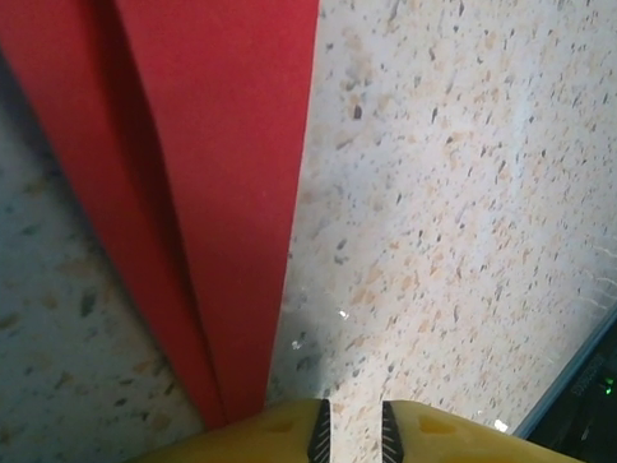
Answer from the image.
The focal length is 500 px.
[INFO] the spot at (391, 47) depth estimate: 7.8 cm
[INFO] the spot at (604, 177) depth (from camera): 19.3 cm
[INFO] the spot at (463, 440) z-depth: 6.9 cm
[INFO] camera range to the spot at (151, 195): 5.6 cm
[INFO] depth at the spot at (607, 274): 26.2 cm
